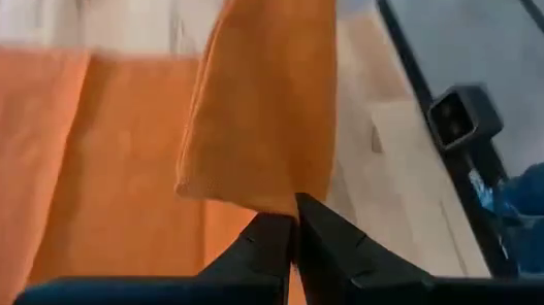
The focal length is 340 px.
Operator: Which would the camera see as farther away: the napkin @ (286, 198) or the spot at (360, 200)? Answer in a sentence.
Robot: Looking at the napkin @ (286, 198) and the spot at (360, 200), the one further back is the spot at (360, 200).
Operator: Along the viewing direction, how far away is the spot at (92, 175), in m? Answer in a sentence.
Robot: Along the camera's viewing axis, the spot at (92, 175) is 0.263 m out.
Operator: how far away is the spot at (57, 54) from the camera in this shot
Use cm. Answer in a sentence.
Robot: The distance between the lens and the spot at (57, 54) is 31.2 cm.
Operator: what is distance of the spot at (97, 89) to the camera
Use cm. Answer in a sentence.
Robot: From the viewpoint of this photo, the spot at (97, 89) is 30.0 cm away.
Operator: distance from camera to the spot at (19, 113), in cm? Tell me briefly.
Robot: The spot at (19, 113) is at a depth of 27.8 cm.
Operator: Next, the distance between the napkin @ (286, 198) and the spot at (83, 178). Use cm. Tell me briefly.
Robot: Straight-line distance, the napkin @ (286, 198) to the spot at (83, 178): 22.5 cm.
